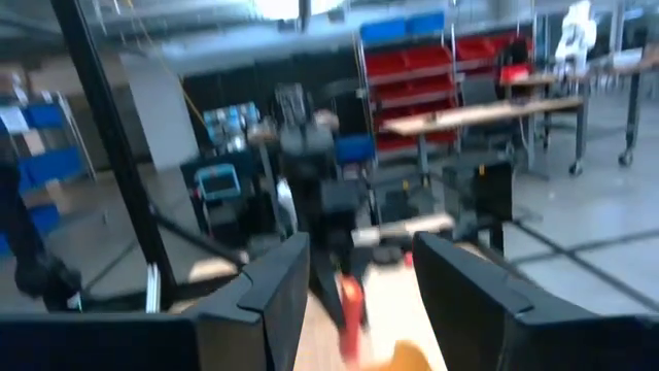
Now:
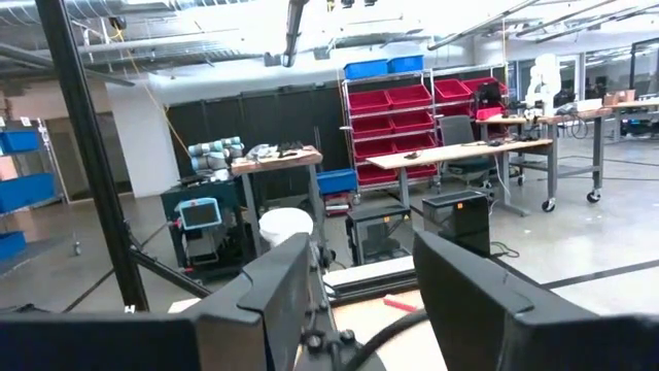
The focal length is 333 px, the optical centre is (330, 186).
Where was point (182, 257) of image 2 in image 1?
[204, 224]
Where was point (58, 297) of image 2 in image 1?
[90, 264]
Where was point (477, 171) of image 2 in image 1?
[499, 135]
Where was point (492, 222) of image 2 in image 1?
[515, 186]
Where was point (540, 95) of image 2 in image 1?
[571, 50]
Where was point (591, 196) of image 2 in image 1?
[623, 158]
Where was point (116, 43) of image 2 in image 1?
[127, 12]
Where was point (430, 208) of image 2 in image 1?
[450, 175]
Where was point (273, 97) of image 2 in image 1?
[288, 63]
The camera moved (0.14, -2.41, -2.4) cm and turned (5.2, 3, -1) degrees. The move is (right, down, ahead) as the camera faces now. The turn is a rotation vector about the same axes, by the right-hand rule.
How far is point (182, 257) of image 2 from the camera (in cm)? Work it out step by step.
In image 1: (204, 224)
Lens distortion: small
Without the rotation = (204, 224) rotated by (-5.2, -3, 1) degrees = (181, 254)
Shift in y = 254 - 257 = -3 px, too small to triangulate
Depth by eye ~ 275.9 cm
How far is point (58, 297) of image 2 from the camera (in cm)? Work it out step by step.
In image 1: (90, 264)
Lens distortion: small
Without the rotation = (90, 264) rotated by (-5.2, -3, 1) degrees = (54, 296)
Shift in x = 54 - 58 = -4 px, too small to triangulate
Depth by eye ~ 281.7 cm
